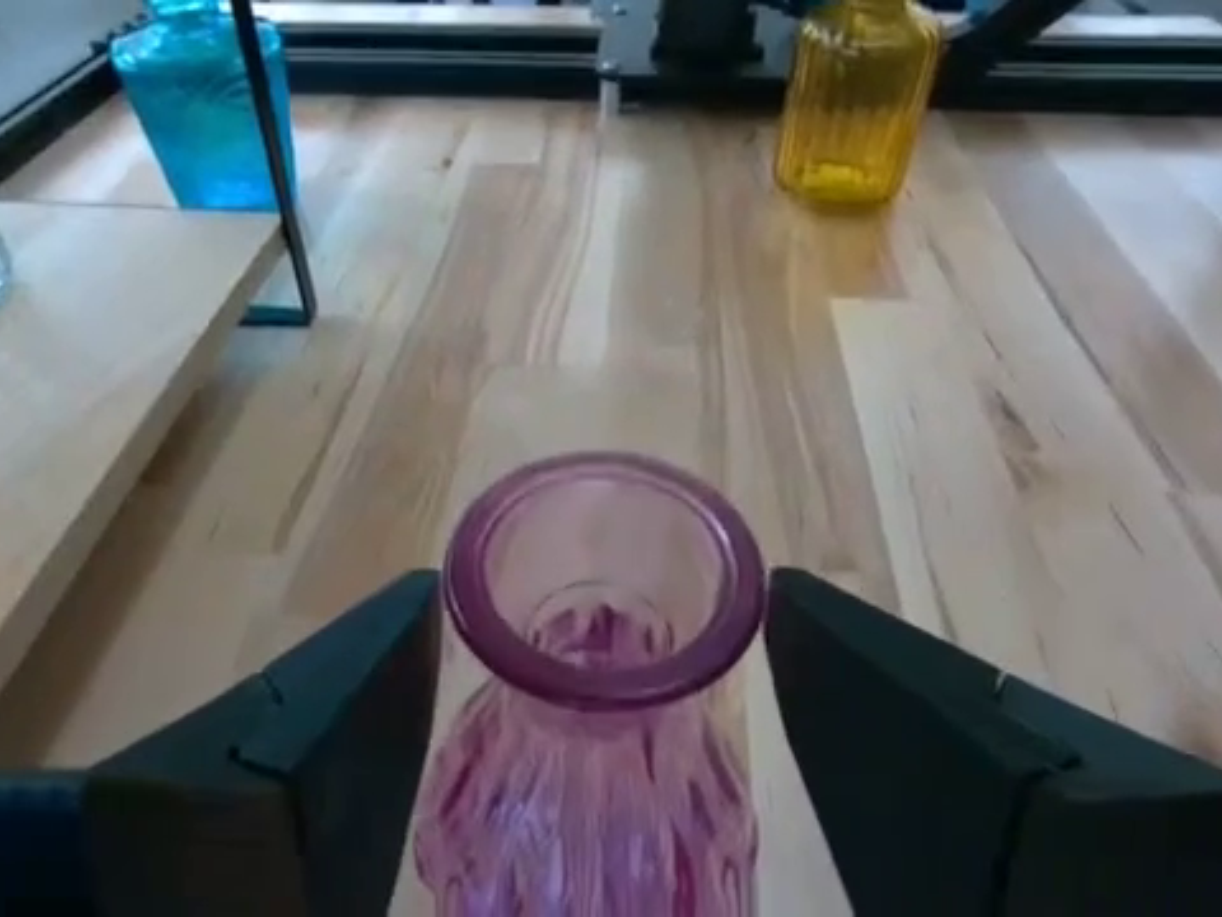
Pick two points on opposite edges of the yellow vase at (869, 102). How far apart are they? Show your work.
Real size ≈ 5.9 cm
Edge pixels: (791, 87), (923, 113)
Size in the image = √((923 - 791)² + (113 - 87)²) = 135 px
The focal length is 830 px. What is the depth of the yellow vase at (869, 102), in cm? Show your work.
Depth = focal length × real size / size in the image = 830 × 5.9 / 135 = 36.3 cm
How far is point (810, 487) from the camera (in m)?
0.26
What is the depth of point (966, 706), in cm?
6.8
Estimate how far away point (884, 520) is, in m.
0.25
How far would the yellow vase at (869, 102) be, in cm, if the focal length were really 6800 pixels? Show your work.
Depth = focal length × real size / size in the image = 6800 × 5.9 / 135 = 297.2 cm
